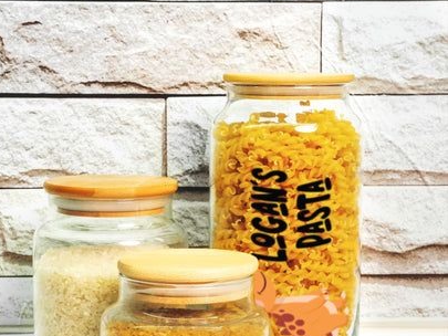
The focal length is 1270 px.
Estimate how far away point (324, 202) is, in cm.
96.9
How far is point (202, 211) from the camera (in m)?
1.108
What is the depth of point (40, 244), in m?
1.017
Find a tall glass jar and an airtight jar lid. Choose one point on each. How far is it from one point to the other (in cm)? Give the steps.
Tall glass jar: at (293, 227), depth: about 96.6 cm
Airtight jar lid: at (188, 265), depth: about 89.5 cm
Difference in the image plane: about 8.4 cm
Depth difference = 96.6 - 89.5 = 7.1 cm
Distance = sqrt(difference in the image plane^2 + depth difference^2) = sqrt(8.4^2 + 7.1^2) = 11.0 cm
